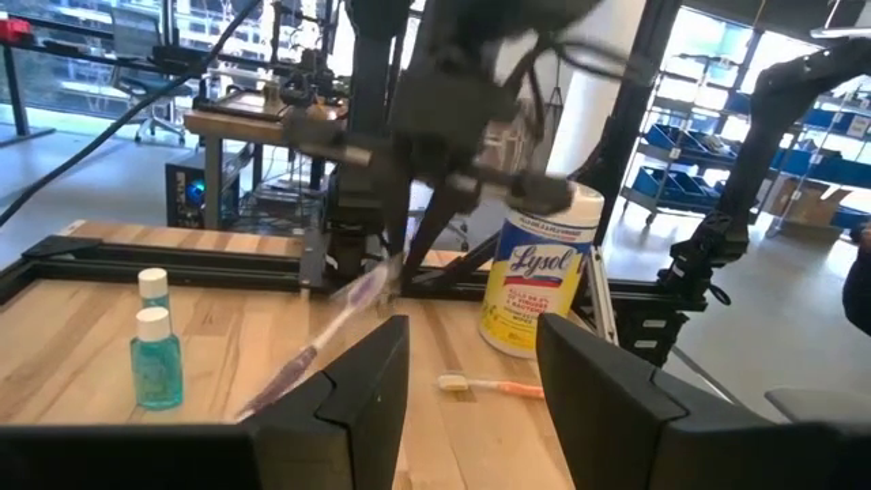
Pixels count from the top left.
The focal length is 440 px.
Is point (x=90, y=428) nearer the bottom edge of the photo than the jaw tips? yes
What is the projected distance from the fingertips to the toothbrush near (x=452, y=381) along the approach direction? approximately 30.1 centimeters
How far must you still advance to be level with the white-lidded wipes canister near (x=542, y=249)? approximately 37.2 centimeters
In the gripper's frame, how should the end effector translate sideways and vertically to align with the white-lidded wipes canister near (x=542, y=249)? right by 10.6 centimeters, then down by 11.5 centimeters
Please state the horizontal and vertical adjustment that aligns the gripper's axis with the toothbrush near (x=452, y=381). right by 0.4 centimeters, then down by 24.1 centimeters
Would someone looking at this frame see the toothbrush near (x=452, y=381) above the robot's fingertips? no
